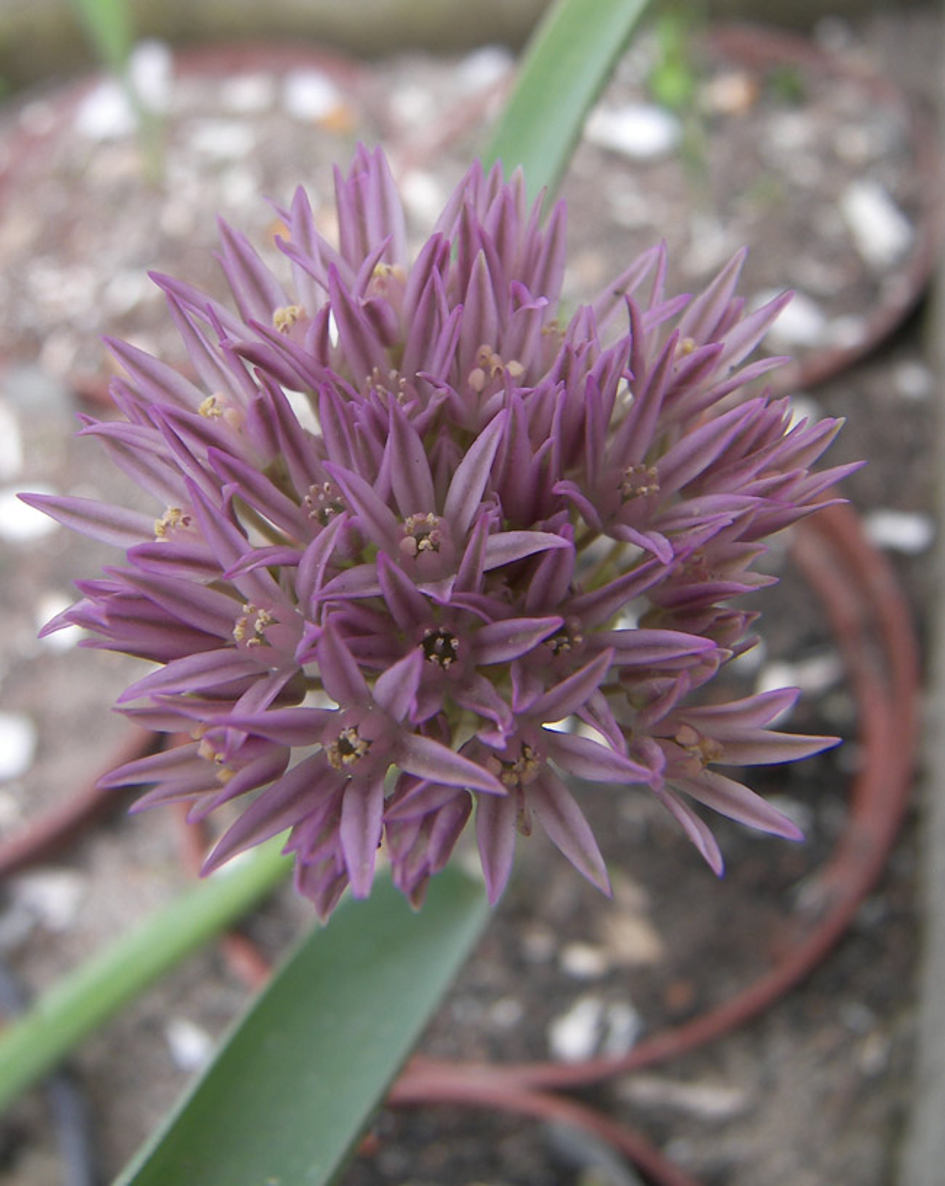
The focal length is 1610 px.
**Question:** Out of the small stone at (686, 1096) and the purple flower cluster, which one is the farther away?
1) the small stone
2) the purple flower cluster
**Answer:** 1) the small stone

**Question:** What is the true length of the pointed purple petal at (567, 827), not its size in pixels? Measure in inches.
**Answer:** 0.4 inches

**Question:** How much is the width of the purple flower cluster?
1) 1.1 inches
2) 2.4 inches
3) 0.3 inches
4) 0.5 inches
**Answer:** 2) 2.4 inches

